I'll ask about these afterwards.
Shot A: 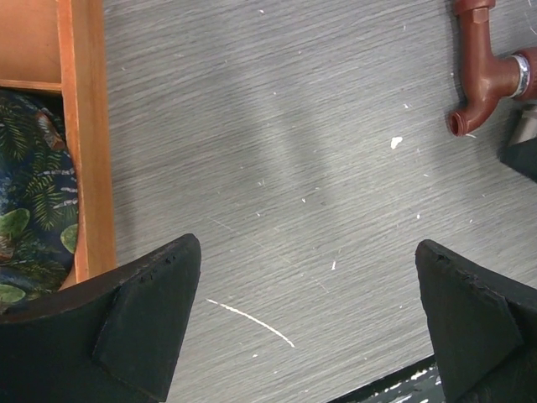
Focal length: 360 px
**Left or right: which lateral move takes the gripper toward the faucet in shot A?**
right

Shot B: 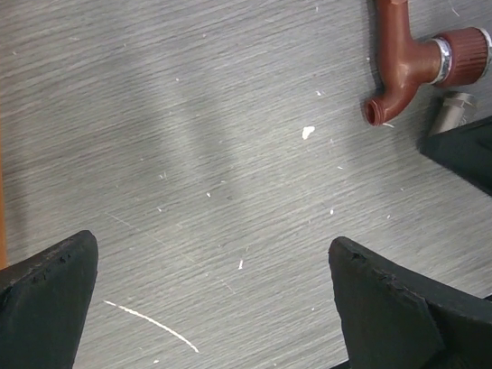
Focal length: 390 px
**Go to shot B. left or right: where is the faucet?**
right

